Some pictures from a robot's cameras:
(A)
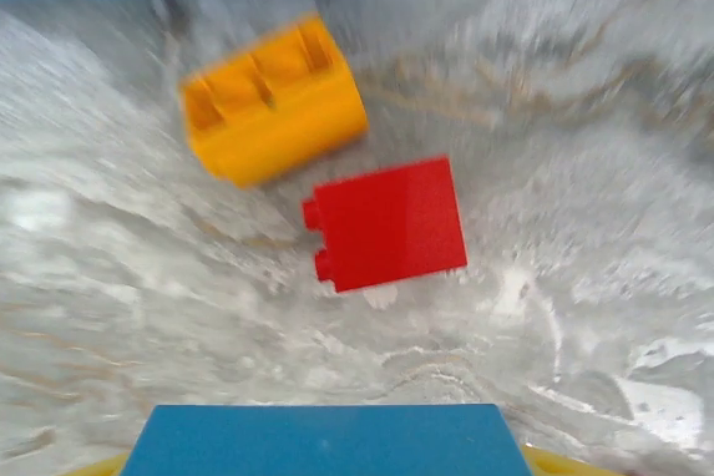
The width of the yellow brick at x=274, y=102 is 47 millimetres.
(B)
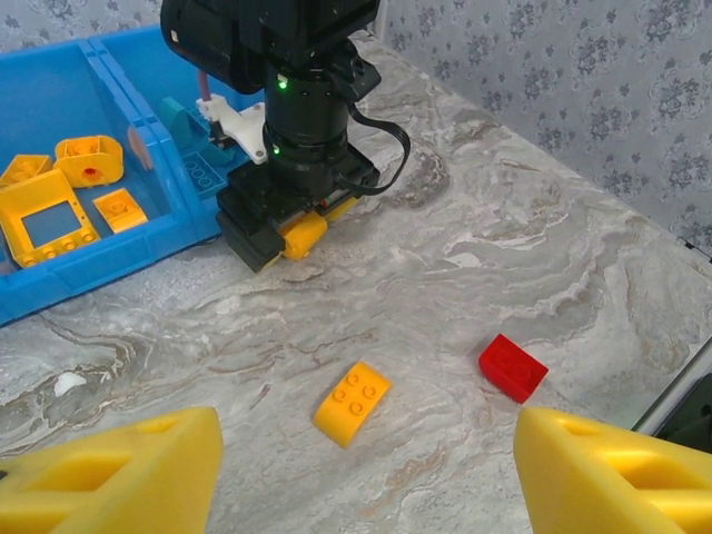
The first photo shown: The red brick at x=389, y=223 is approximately 38 millimetres in width.
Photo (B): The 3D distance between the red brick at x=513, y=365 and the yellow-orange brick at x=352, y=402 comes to 132 millimetres.
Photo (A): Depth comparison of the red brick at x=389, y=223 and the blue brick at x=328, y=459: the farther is the red brick.
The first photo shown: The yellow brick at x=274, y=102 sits 131 millimetres from the camera.
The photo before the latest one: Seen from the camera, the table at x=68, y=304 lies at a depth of 180 millimetres.
